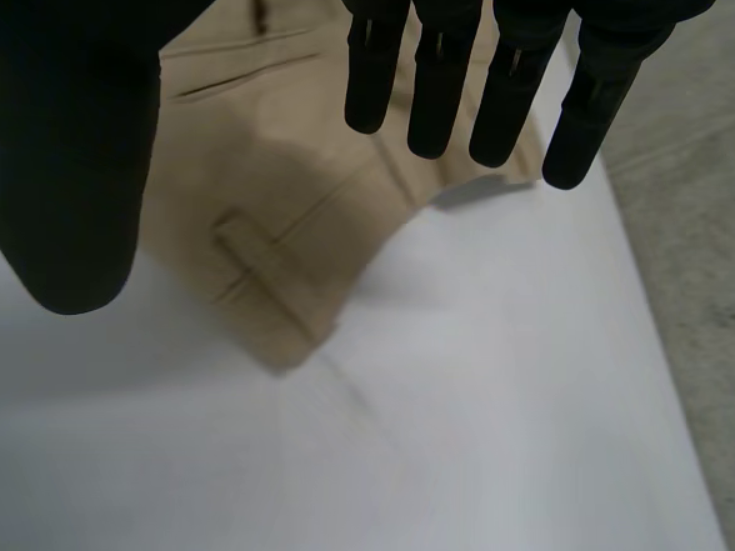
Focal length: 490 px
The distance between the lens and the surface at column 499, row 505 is 25.8 cm.
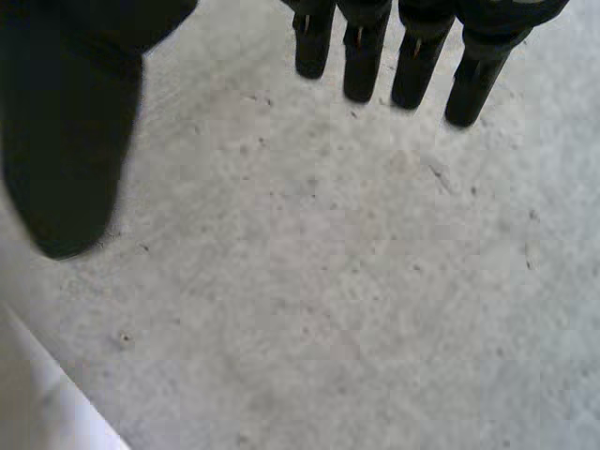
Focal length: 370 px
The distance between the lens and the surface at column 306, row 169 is 52.7 cm.
